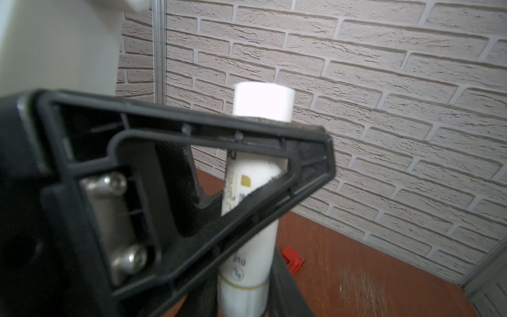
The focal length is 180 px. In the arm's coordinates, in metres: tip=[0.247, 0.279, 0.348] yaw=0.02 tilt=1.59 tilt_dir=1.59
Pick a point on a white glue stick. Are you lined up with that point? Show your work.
White glue stick: pixel (262, 106)
Going straight down, the gripper lands at: (240, 256)
Offset right in the picture ≈ -0.005 m, after correcting for the viewing angle (in raw pixels, the point is right of the landing spot)
Offset up in the picture ≈ -0.001 m
Picture right, in the arm's axes = (cos(yaw), sin(yaw)) = (cos(0.02), sin(0.02)) = (1.000, 0.020)
Picture up, in the arm's axes = (-sin(yaw), cos(yaw)) = (-0.020, 1.000)
Move = offset right · picture right + offset up · picture up = -0.005 · (1.000, 0.020) + (-0.001) · (-0.020, 1.000) = (-0.005, -0.001) m
Target = tip + move = (0.247, 0.279) + (-0.005, -0.001) = (0.242, 0.278) m
Distance to move = √((-0.005)² + (-0.001)²) = 0.005 m
Lined up (within 0.02 m)? 0.005 < 0.02, so yes
